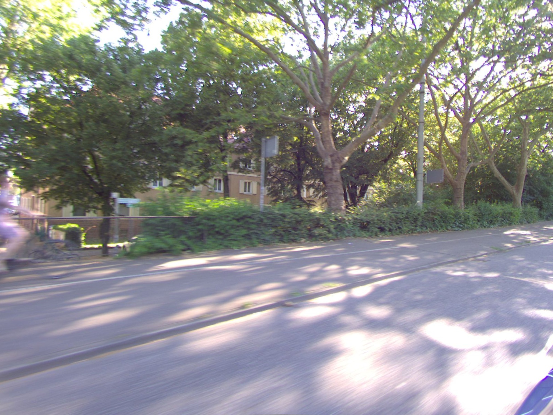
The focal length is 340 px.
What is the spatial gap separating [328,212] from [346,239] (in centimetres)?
125

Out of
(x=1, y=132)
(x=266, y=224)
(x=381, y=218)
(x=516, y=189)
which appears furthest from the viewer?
(x=516, y=189)

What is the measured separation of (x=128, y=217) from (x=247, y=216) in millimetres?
3662

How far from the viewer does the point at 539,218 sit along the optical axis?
30.2 m

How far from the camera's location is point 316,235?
13.2 m

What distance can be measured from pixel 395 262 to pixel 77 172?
58.9 ft

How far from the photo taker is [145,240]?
8.59 metres

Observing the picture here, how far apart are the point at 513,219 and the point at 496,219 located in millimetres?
2165

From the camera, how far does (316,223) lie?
533 inches

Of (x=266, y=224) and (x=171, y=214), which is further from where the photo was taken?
(x=266, y=224)

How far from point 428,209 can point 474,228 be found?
11.0ft

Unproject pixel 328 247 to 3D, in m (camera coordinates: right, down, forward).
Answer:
(1.69, 1.24, 11.14)

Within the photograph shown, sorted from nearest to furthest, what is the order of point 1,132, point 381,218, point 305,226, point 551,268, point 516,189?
point 551,268 → point 305,226 → point 381,218 → point 1,132 → point 516,189

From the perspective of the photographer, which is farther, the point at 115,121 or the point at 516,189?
the point at 516,189

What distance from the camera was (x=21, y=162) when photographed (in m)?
17.3

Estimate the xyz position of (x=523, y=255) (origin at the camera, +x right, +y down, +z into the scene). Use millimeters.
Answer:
(7950, 1487, 10957)

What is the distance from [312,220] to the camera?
1343 cm

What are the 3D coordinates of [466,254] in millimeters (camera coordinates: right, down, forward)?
(6001, 1416, 10789)

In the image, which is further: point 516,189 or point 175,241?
point 516,189

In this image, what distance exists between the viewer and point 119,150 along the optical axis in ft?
51.7

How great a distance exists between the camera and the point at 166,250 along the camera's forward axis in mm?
9600

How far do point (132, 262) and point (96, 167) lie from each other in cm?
1574

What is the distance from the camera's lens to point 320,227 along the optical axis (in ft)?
43.3
